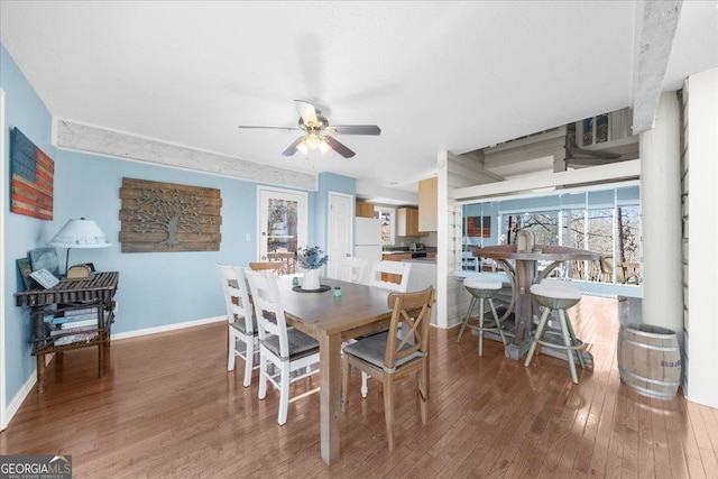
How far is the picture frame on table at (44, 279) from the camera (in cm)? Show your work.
Edges: (34, 271), (53, 287)
Actual size ≈ 20.9 cm
Size in pixels = √((53 − 34)² + (287 − 271)²) = 25 px
Focal length ≈ 270 px
Depth = focal length × actual size ÷ size in pixels = 270 × 20.9 ÷ 25 = 225.7 cm
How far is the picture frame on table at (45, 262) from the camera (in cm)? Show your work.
Edges: (29, 261), (58, 261)
Actual size ≈ 26.8 cm
Size in pixels = 58 − 29 = 29 px
Depth = focal length × actual size ÷ size in pixels = 270 × 26.8 ÷ 29 = 249.5 cm
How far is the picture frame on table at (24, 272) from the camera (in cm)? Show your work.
Edges: (21, 258), (27, 290)
Actual size ≈ 25.6 cm
Size in pixels = √((27 − 21)² + (290 − 258)²) = 33 px
Depth = focal length × actual size ÷ size in pixels = 270 × 25.6 ÷ 33 = 209.5 cm
